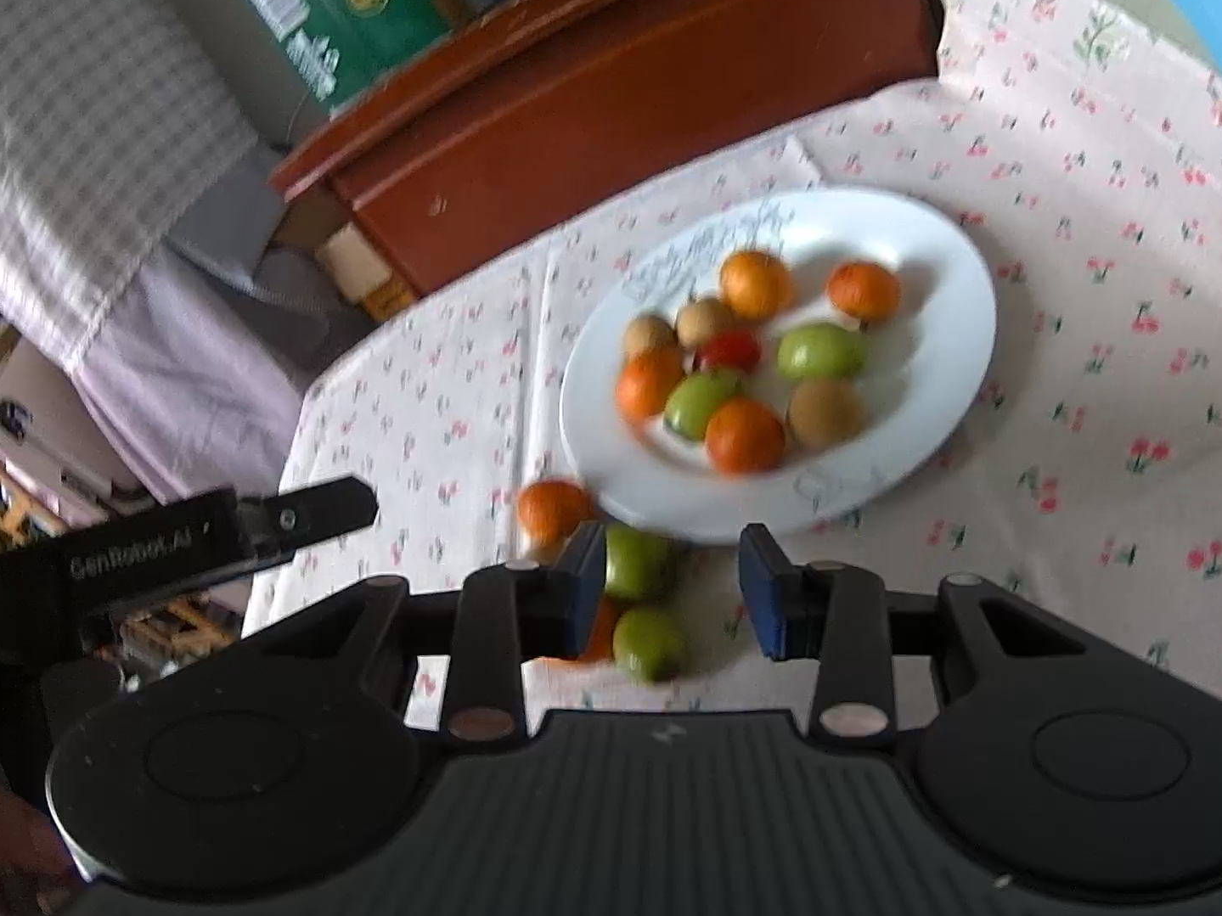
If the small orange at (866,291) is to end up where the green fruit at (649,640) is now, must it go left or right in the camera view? Left
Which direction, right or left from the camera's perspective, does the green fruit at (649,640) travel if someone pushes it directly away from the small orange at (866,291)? Left
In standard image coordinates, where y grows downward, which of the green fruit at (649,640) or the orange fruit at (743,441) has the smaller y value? The orange fruit
